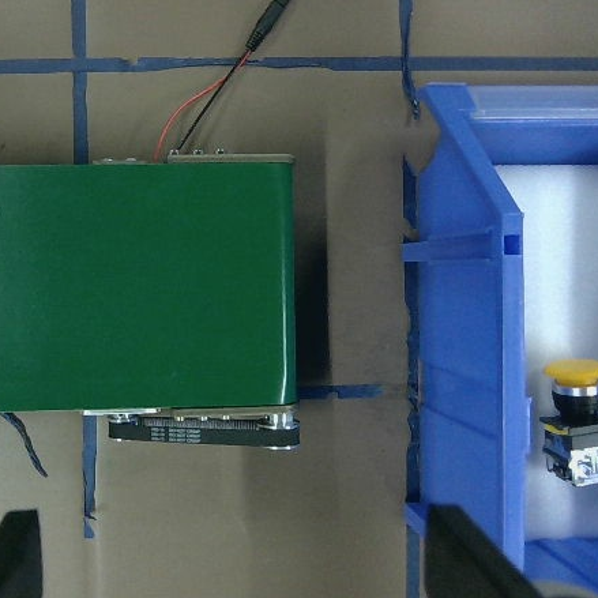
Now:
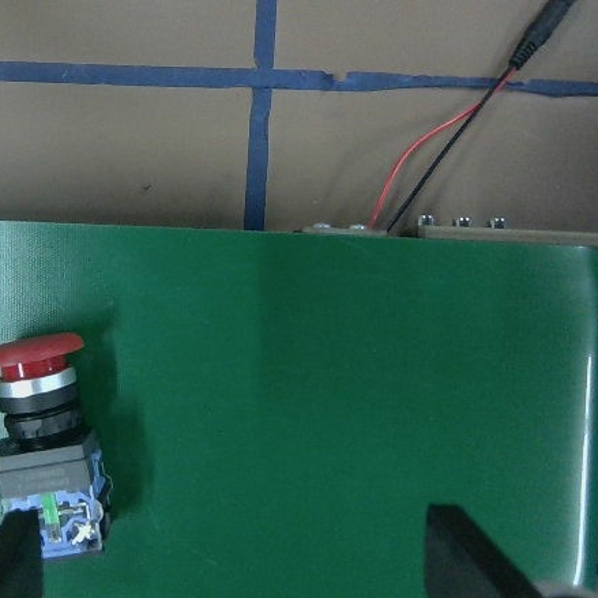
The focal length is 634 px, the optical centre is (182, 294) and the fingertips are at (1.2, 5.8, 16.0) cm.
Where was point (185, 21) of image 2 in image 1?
[21, 26]
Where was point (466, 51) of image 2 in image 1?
[218, 40]
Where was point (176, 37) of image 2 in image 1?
[15, 38]
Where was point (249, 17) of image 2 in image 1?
[67, 22]
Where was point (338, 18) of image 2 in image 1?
[129, 21]
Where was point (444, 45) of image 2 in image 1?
[203, 37]
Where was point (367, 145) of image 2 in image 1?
[154, 107]
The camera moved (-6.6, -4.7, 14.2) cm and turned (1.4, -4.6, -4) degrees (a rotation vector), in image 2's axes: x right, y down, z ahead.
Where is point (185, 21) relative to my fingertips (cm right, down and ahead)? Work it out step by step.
In image 1: (21, 26)
Lens distortion: small
Corrected for the turn = (21, 26) rotated by (-1.4, 4.6, 4) degrees = (93, 40)
Parallax in x = 93 - 185 = -92 px
Pixels from centre = 93 - 182 = -89 px
Depth = (focal length * move right - pixels from centre * move ahead) / parallax = (634 * (-6.6) - (-89) * 14.2) / (-92) = (-4184.4 - (-1263.8)) / (-92) = -2920.6 / (-92) = 31.7 cm
Right of the camera = (x - centre x) * depth / focal length = (185 - 182) * 31.7 / 634 = 0.1 cm
Down from the camera = (y - centre y) * depth / focal length = (21 - 294) * 31.7 / 634 = -13.7 cm
Offset = (right, down, depth) - fingertips = (0.1, -13.7, 31.7) - (1.2, 5.8, 16.0) = (-1.1, -19.5, 15.7) cm
Is that point where the fingertips would close? no
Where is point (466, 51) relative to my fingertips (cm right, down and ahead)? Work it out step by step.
In image 1: (218, 40)
Lens distortion: small
Corrected for the turn = (218, 40) rotated by (-1.4, 4.6, 4) degrees = (286, 61)
Parallax in x = 286 - 466 = -180 px
Pixels from centre = 286 - 182 = 104 px
Depth = (focal length * move right - pixels from centre * move ahead) / parallax = (634 * (-6.6) - 104 * 14.2) / (-180) = (-4184.4 - 1476.8) / (-180) = -5661.2 / (-180) = 31.5 cm
Right of the camera = (x - centre x) * depth / focal length = (466 - 182) * 31.5 / 634 = 14.1 cm
Down from the camera = (y - centre y) * depth / focal length = (51 - 294) * 31.5 / 634 = -12.1 cm
Offset = (right, down, depth) - fingertips = (14.1, -12.1, 31.5) - (1.2, 5.8, 16.0) = (12.9, -17.9, 15.5) cm
Is that point where the fingertips would close? no
